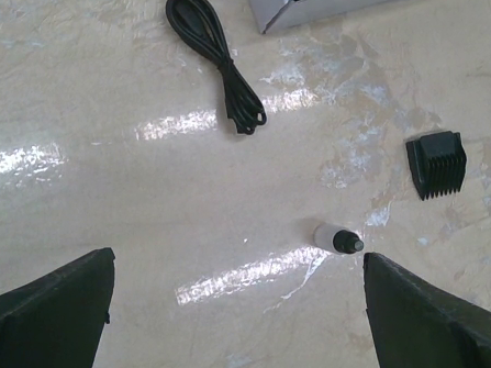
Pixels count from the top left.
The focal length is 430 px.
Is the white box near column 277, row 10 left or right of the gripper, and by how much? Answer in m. Roughly 0.020 metres right for the white box near column 277, row 10.
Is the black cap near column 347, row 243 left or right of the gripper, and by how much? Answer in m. Roughly 0.069 metres right for the black cap near column 347, row 243.
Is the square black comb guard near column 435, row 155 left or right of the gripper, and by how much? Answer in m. Roughly 0.153 metres right for the square black comb guard near column 435, row 155.
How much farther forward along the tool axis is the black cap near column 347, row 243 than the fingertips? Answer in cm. 8.9 centimetres along the approach axis.
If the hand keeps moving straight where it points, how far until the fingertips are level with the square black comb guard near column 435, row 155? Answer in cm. I'd say 17.2 centimetres.
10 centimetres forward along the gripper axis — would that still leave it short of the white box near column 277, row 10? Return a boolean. true
